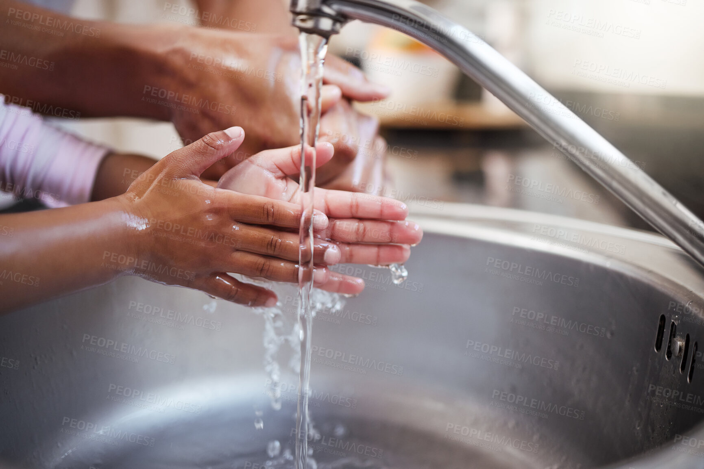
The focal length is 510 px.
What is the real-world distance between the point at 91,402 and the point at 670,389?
20.0 inches

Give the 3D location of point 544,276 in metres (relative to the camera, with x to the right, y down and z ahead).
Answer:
(0.20, 0.04, 0.52)

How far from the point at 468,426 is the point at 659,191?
12.6 inches

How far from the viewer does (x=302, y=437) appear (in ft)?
1.59

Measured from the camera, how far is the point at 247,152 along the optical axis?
474 millimetres

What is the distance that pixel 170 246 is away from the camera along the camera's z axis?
367 millimetres

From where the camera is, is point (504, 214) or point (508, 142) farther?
point (508, 142)

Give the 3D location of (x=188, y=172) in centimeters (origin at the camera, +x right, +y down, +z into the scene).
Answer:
(-12, -4, 36)

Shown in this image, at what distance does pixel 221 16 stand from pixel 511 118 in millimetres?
1624

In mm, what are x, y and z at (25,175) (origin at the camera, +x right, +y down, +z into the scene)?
(-339, -61, 526)

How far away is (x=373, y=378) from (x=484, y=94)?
6.08 feet

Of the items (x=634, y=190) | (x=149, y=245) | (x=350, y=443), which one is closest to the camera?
(x=634, y=190)

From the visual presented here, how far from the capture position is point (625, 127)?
4.75 feet

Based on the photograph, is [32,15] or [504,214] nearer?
[32,15]

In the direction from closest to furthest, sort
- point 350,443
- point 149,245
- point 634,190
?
point 634,190 < point 149,245 < point 350,443

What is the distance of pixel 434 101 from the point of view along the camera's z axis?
2.09 metres

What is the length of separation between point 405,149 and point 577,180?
812mm

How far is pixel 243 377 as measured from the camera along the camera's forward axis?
0.57 metres

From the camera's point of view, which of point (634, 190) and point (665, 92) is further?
point (665, 92)

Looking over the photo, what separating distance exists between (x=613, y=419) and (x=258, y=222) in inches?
13.6

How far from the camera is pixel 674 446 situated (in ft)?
0.77

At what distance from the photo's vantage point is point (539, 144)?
2209 mm

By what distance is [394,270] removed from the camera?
514 mm
